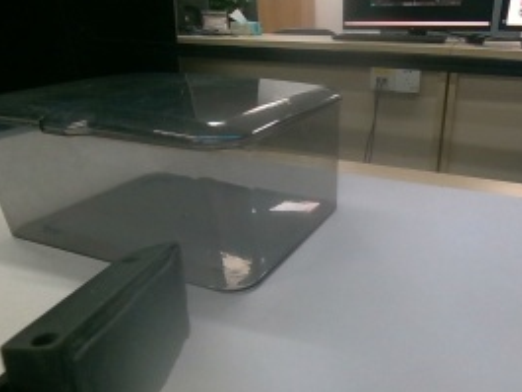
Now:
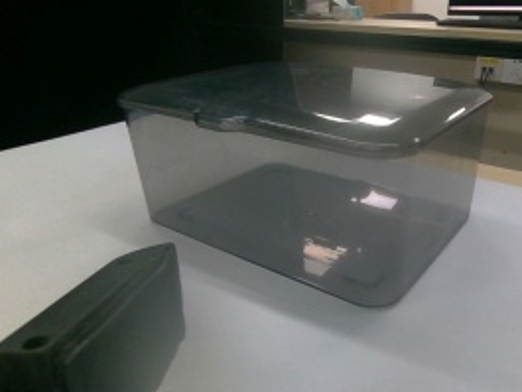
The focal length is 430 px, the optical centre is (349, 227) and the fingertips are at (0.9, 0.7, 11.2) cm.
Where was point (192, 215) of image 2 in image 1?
[59, 227]
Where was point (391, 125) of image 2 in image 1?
[233, 120]
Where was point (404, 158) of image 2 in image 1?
[244, 150]
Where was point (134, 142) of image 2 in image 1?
out of view
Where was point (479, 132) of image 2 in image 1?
[334, 129]
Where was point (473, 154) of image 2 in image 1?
[331, 150]
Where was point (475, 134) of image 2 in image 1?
[331, 131]
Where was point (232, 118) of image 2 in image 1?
[78, 122]
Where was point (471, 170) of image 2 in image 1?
[331, 164]
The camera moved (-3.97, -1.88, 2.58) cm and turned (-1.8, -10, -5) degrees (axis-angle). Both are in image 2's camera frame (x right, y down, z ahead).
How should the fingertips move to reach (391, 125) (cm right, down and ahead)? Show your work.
Same point in image 1: (233, 120)
Lens distortion: small
With the camera's turn undone = (233, 120) rotated by (1.8, 10, 5) degrees = (320, 103)
Shift in x = 320 − 391 = -71 px
Pixels from centre = 320 − 349 = -29 px
Depth = (focal length × move right − pixels from centre × move ahead) ÷ shift = (430 × (-3.97) − (-29) × 2.58) ÷ (-71) = (-1707.1 − (-74.82)) ÷ (-71) = -1632.28 ÷ (-71) = 23.0 cm
Right of the camera = (x − centre x) × depth ÷ focal length = (391 − 349) × 23.0 ÷ 430 = 2.2 cm
Down from the camera = (y − centre y) × depth ÷ focal length = (125 − 227) × 23.0 ÷ 430 = -5.5 cm
From the fingertips = (right, down, depth) − fingertips = (2.2, -5.5, 23.0) − (0.9, 0.7, 11.2) = (1.3, -6.2, 11.8) cm
Would closing now pinch that exact spot? no
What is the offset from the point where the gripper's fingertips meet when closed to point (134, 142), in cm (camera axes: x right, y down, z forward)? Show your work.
Same point in image 1: out of view, so can't triangulate
Depth by eye ≈ 31.3 cm
Right of the camera ≈ -15.8 cm
Down from the camera ≈ -6.2 cm
From the fingertips = (right, down, depth) − fingertips = (-15.8, -6.2, 31.3) − (0.9, 0.7, 11.2) = (-16.7, -6.9, 20.1) cm
Would closing now pinch that exact spot? no
